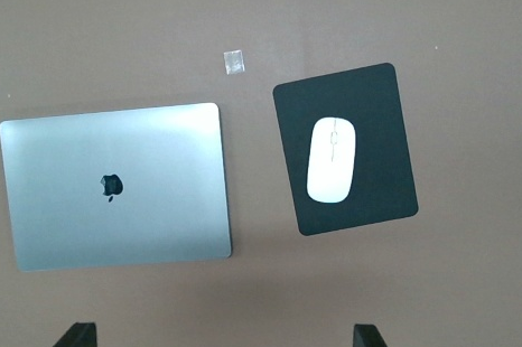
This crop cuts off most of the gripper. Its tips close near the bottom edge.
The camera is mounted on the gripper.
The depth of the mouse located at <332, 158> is 58.2 centimetres.
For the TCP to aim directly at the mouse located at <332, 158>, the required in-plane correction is 11.5 centimetres right and 4.2 centimetres up.
